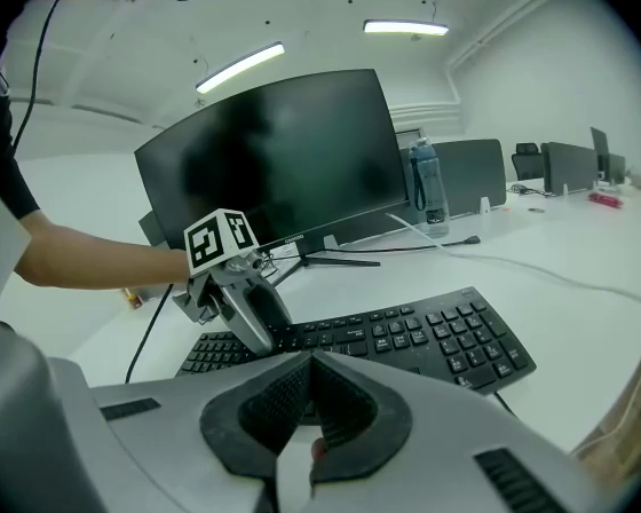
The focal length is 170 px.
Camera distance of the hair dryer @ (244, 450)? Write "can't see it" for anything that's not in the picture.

can't see it

In this picture, how far from the camera is pixel (445, 212)?

395 millimetres.

Locate a dark monitor and estimate the distance from the camera (mm). Write "can't see it" for anything that's not in the picture.

(275, 158), 339 millimetres

What distance separates pixel (192, 305) from the camera?

213 millimetres.

